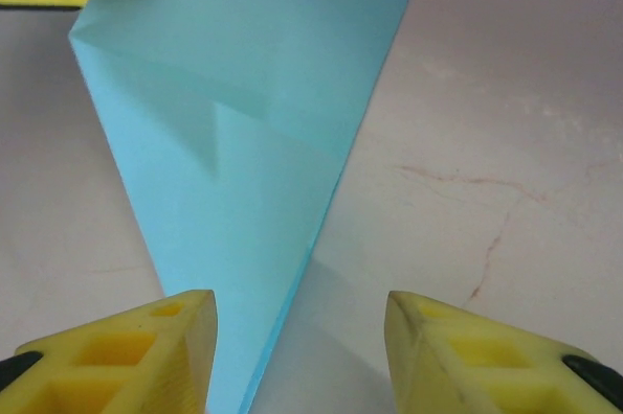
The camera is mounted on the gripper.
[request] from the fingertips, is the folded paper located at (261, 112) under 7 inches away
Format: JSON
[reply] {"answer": true}
